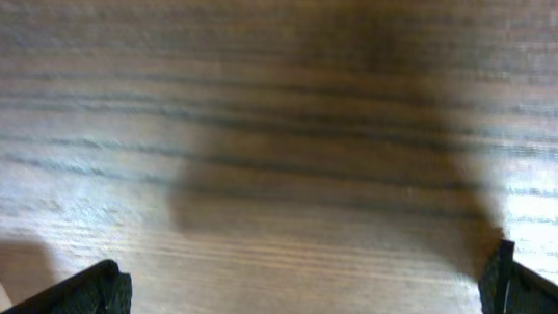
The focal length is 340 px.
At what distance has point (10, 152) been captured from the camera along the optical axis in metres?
0.104

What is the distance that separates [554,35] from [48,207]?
0.146 m

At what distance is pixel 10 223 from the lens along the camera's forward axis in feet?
0.382

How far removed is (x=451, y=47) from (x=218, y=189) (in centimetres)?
7.0

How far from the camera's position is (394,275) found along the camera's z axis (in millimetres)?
102

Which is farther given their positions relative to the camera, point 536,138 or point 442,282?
point 442,282

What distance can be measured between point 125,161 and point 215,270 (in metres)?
0.045

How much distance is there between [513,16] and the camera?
6.9 centimetres

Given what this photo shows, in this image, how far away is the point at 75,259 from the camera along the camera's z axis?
0.119m

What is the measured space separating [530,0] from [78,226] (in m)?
0.138

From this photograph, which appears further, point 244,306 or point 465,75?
point 244,306

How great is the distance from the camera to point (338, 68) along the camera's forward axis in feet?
0.259

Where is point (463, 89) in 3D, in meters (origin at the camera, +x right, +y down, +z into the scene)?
(0.043, -0.016, 0.077)

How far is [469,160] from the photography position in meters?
0.084

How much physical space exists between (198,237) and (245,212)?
0.019 metres

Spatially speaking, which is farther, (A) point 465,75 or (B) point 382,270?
(B) point 382,270

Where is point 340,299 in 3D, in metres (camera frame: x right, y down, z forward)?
(0.020, 0.047, 0.110)

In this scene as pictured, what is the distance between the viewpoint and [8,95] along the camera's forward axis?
95 mm

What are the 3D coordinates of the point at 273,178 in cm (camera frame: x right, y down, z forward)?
(-0.1, 0.6, 9.4)

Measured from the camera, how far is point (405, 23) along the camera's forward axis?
0.239 ft
